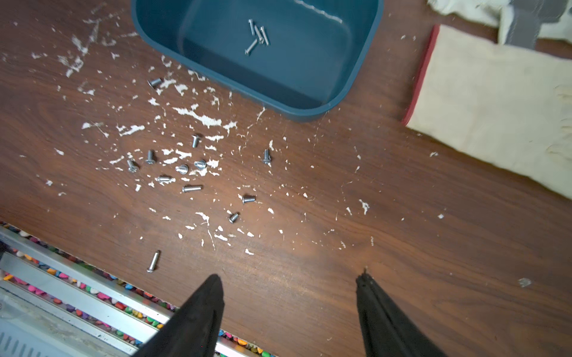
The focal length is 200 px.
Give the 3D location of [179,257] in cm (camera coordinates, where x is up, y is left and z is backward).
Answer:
(-10.0, 13.7, -25.6)

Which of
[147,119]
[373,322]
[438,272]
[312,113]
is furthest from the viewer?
[147,119]

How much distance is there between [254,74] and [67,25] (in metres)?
0.27

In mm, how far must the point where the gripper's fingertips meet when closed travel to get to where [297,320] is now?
193

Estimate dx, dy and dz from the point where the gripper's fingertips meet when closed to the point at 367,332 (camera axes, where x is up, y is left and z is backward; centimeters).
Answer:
(-0.7, -3.1, 1.7)

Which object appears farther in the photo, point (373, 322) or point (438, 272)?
point (438, 272)

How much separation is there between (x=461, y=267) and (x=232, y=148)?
0.32 metres

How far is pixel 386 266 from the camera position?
0.813 ft

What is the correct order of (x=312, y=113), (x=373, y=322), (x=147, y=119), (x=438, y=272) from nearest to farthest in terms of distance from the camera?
(x=373, y=322), (x=312, y=113), (x=438, y=272), (x=147, y=119)

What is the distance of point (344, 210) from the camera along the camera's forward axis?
0.829 ft

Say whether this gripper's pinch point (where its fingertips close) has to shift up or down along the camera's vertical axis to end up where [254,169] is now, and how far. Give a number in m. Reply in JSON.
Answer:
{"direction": "up", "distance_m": 0.056}

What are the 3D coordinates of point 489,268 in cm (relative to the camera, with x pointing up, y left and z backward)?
(-10.8, -24.7, -24.4)

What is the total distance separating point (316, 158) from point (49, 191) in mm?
356

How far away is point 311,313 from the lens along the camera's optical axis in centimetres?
24.8

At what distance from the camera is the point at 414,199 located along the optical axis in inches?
9.87

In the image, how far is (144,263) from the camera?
0.26 m

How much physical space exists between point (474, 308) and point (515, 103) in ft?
0.76

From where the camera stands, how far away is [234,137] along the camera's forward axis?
263mm

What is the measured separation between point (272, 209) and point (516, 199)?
30.2 cm

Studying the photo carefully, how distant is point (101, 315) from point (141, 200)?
5.61 inches

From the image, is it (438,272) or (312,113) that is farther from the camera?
(438,272)

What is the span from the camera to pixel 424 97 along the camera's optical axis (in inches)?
9.29

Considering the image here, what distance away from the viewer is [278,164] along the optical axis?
0.26 meters

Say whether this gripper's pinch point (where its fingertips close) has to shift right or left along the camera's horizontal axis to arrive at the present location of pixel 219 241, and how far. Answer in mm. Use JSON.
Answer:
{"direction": "left", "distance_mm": 86}

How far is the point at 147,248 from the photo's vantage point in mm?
258

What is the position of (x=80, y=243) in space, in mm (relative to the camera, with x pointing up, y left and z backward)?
(-85, 269, -260)
